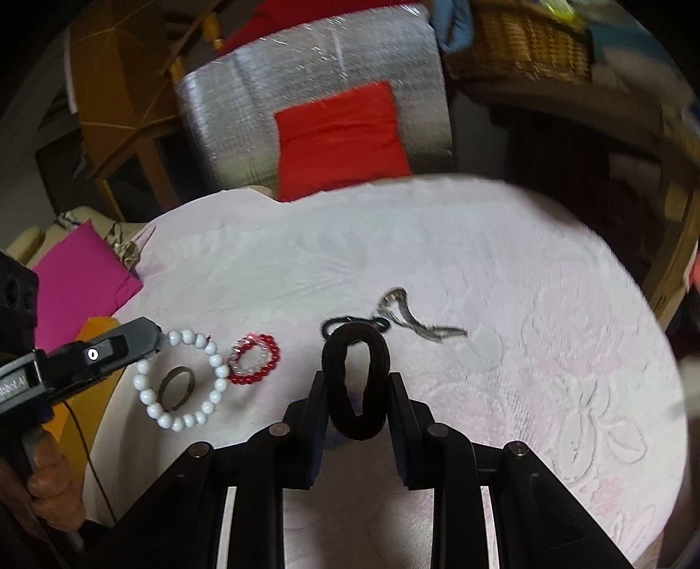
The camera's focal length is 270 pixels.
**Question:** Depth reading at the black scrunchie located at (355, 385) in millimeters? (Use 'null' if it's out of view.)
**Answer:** 223

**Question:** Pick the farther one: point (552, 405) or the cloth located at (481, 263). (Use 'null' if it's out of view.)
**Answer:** cloth located at (481, 263)

